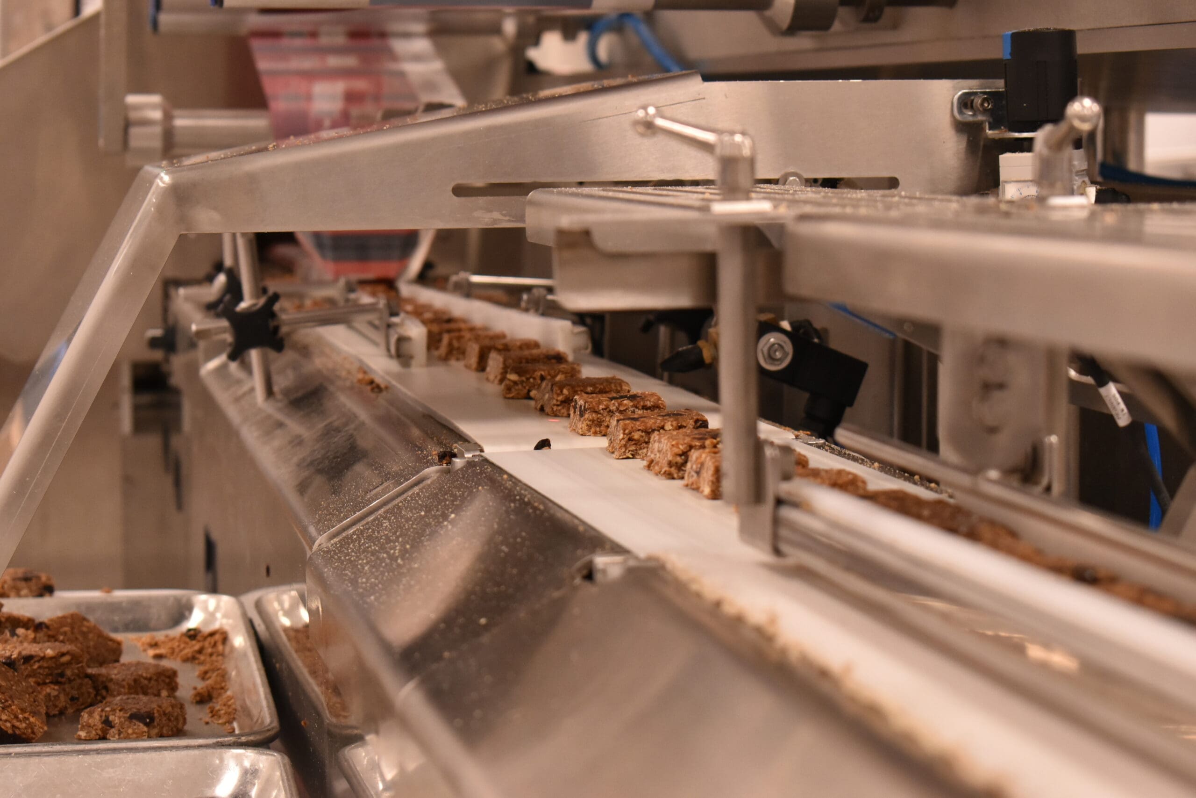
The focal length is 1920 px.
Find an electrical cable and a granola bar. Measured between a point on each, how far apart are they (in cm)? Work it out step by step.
Electrical cable: at (1140, 444), depth ≈ 135.8 cm
Granola bar: at (133, 718), depth ≈ 130.4 cm
Offset in the image plane ≈ 72.2 cm
Depth offset = 135.8 − 130.4 = 5.4 cm
Total distance = √(offset in the image plane² + depth offset²) = √(72.2² + 5.4²) = 72.4 cm
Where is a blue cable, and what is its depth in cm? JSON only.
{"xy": [1159, 468], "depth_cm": 154.1}
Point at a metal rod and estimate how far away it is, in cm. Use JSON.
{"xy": [737, 365], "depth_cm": 98.9}
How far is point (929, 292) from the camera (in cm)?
84.9
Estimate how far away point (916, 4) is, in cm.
161.8
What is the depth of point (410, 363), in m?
1.659
